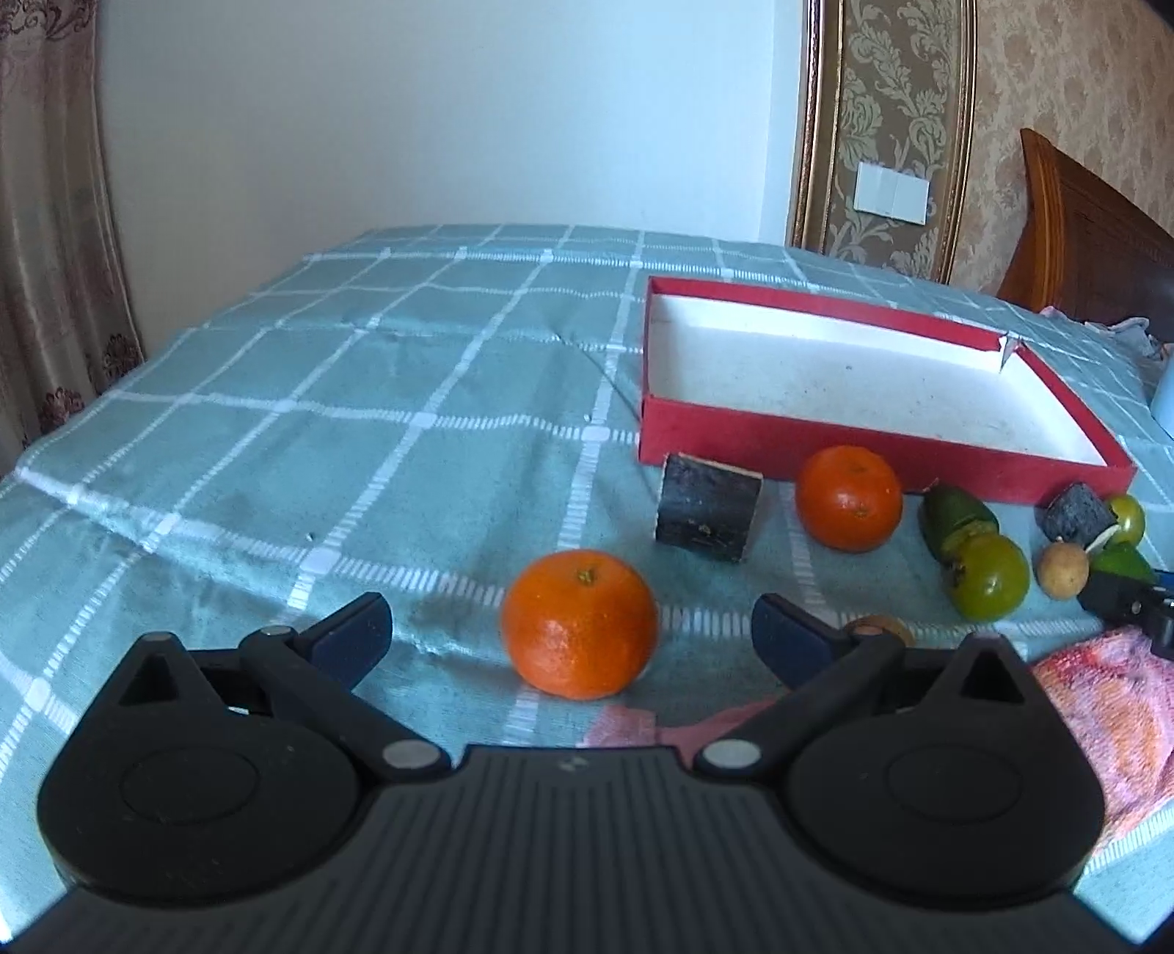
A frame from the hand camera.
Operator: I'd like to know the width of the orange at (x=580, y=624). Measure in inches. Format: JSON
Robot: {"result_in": 1.7}
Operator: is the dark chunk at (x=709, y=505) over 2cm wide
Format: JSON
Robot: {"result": true}
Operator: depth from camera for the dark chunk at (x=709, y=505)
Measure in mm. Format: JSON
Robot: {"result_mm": 178}
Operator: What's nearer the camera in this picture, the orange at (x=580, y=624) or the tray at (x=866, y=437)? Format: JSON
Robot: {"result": "orange"}
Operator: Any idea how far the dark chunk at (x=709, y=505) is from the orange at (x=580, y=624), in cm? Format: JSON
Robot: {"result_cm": 6.9}
